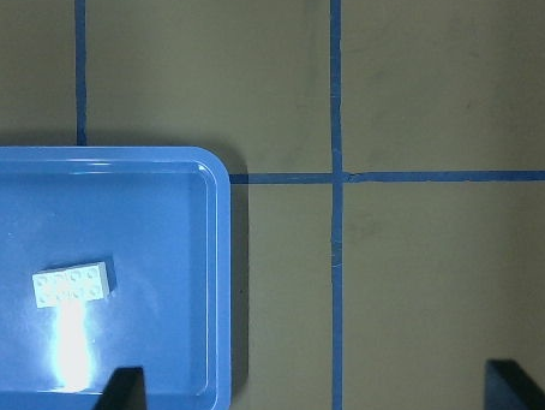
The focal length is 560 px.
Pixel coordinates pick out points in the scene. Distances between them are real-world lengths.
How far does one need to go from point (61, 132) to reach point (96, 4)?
12.7 cm

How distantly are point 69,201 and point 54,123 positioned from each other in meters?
0.076

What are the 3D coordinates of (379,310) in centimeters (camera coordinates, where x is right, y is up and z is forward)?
(10.3, -10.1, 54.4)

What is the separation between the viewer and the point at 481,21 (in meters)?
0.517

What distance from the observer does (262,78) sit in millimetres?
526

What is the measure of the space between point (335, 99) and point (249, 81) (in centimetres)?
8.4

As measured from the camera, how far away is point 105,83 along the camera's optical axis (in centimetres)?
52.9

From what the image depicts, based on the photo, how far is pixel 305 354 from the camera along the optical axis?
55.0cm

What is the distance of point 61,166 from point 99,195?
0.143 ft

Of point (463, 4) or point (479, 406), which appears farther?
point (479, 406)

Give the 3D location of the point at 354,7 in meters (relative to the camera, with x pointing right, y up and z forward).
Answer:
(0.078, 0.186, 0.518)

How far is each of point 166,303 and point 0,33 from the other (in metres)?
0.305

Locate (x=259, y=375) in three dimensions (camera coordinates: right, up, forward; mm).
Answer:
(-12, -165, 552)

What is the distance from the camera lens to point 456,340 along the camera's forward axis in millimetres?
546

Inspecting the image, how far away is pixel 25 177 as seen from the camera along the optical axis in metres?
0.538

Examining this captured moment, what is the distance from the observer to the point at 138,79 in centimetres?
52.8

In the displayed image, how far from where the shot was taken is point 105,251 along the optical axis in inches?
21.38

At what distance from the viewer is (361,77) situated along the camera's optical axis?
1.719ft

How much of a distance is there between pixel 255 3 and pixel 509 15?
9.43 inches

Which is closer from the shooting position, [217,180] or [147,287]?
[217,180]

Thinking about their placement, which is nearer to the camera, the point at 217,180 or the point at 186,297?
the point at 217,180
